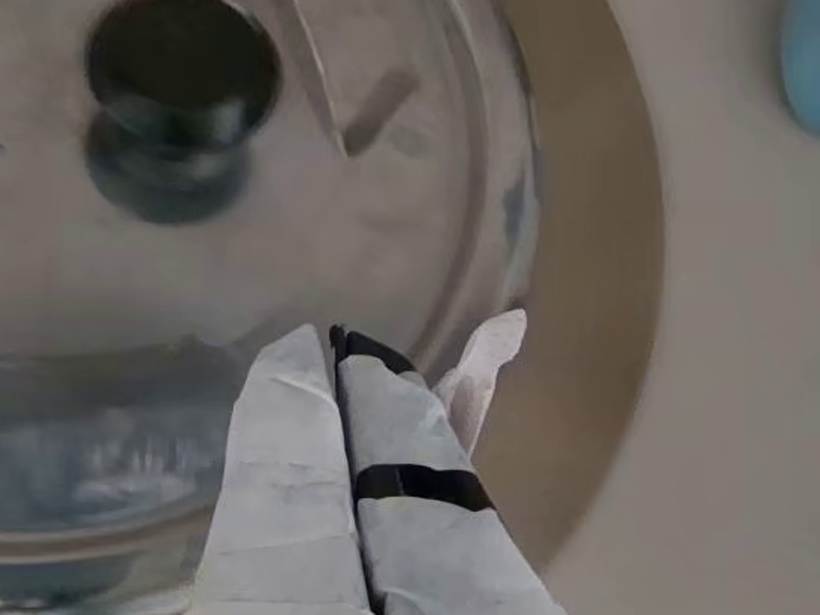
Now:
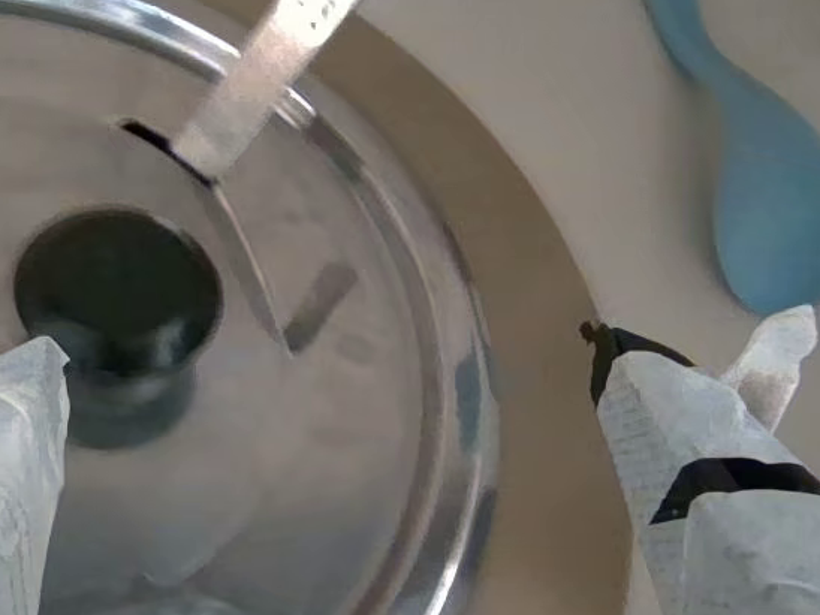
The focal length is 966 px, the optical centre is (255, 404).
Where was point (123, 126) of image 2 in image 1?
out of view
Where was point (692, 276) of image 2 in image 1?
[752, 92]
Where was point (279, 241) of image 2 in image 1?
[342, 31]
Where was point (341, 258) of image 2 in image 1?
[404, 61]
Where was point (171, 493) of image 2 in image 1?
[223, 264]
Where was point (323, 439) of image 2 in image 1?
[369, 225]
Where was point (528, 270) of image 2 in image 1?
[587, 74]
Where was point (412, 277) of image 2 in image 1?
[469, 75]
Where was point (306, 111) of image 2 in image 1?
out of view
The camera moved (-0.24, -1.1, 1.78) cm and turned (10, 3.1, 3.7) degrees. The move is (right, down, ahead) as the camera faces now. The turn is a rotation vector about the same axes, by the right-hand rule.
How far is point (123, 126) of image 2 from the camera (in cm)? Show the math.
Same point in image 1: out of view, so can't triangulate
Depth: about 25.0 cm
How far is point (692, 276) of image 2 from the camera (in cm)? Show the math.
Same point in image 1: (752, 92)
Lens distortion: small
Without the rotation = (752, 92) rotated by (-10, -3.1, -3.7) degrees = (655, 248)
Disparity in x = 655 - 692 = -37 px
Pixels from centre = 655 - 255 = 400 px
Depth = (focal length * move right - pixels from centre * move ahead) / disparity = (966 * (-0.24) - 400 * 1.78) / (-37) = (-231.84 - 712) / (-37) = -943.84 / (-37) = 25.5 cm
